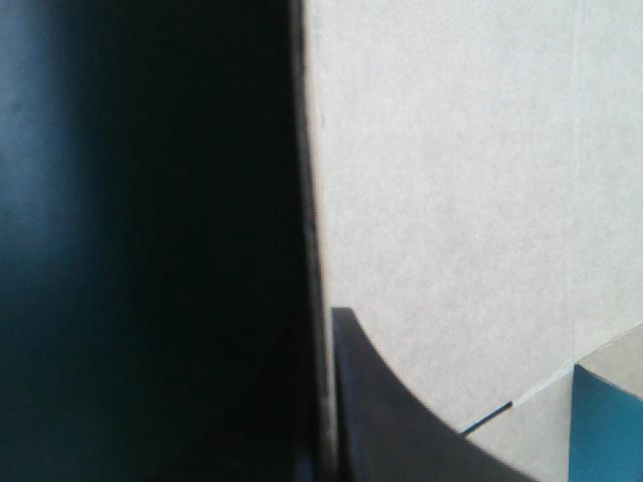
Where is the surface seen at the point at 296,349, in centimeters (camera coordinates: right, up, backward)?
(-0.4, -2.6, -9.5)

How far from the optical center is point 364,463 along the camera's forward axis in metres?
0.061

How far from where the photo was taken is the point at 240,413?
0.076m

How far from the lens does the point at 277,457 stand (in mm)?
63

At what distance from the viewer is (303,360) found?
0.299 feet

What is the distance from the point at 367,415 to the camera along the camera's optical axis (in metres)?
0.074

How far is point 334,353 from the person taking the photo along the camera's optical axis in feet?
0.307

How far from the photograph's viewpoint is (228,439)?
0.068 meters

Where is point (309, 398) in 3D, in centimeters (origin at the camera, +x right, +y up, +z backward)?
(-0.1, -2.9, -8.1)

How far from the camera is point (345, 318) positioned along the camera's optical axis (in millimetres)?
109

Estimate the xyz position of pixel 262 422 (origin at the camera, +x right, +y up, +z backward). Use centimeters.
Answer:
(-0.8, -3.0, -7.3)

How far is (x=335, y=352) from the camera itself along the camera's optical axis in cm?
9.4
